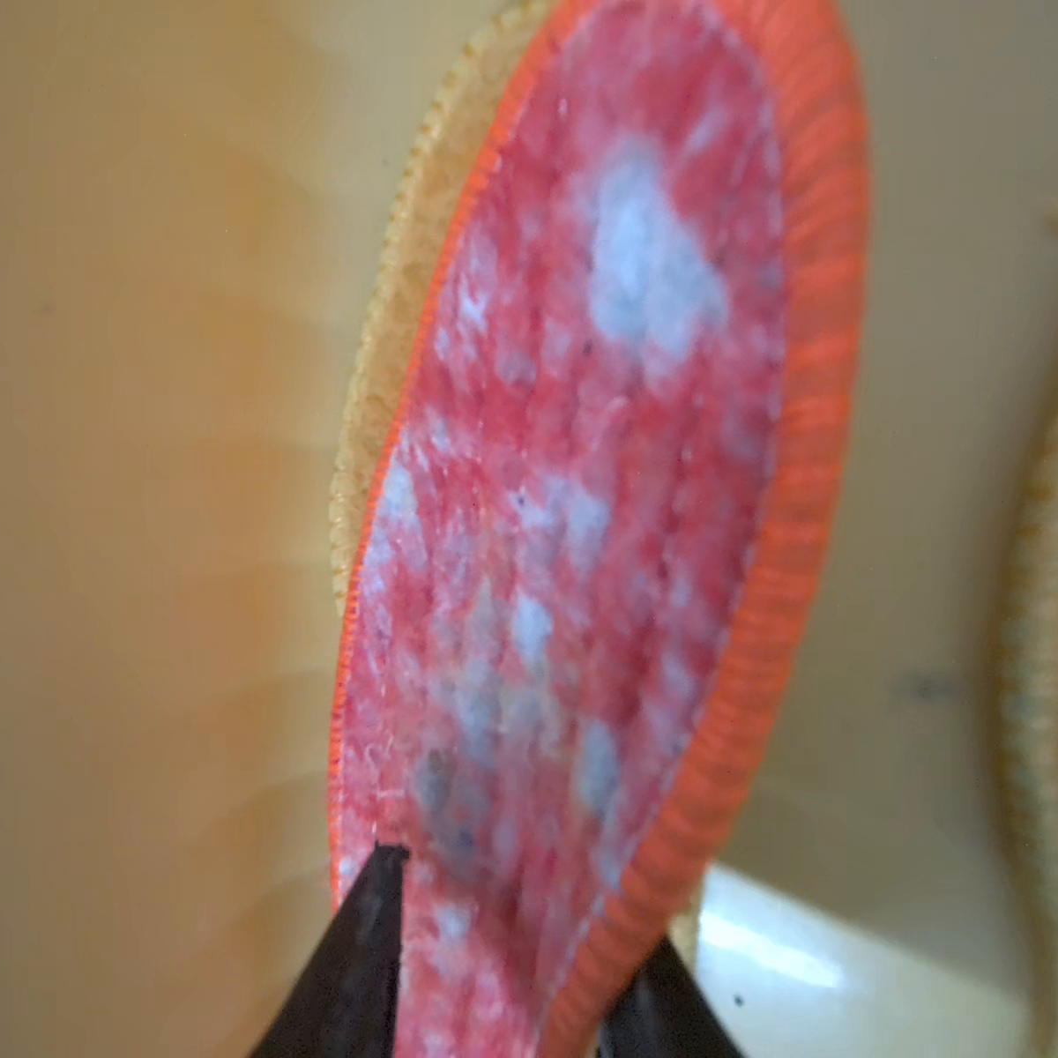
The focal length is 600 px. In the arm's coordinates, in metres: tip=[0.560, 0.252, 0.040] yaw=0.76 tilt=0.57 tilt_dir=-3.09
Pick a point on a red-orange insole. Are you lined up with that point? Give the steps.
Red-orange insole: pixel (587, 567)
Spot straight below the gripper: (490, 871)
Error right in the picture ≈ 0.016 m
Error up in the picture ≈ 0.048 m
Picture right, in the arm's axes = (cos(yaw), sin(yaw)) = (cos(0.76), sin(0.76)) = (0.725, 0.689)
Picture up, in the arm's axes = (-sin(yaw), cos(yaw)) = (-0.689, 0.725)
Move = error right × picture right + error up × picture up = 0.016 × (0.725, 0.689) + 0.048 × (-0.689, 0.725) = (-0.021, 0.046) m
New position = tip + move = (0.560, 0.252) + (-0.021, 0.046) = (0.539, 0.298) m
Length of the move = √((-0.021)² + 0.046²) = 0.051 m
Lined up (within 0.02 m)? 0.051 ≥ 0.02, so no
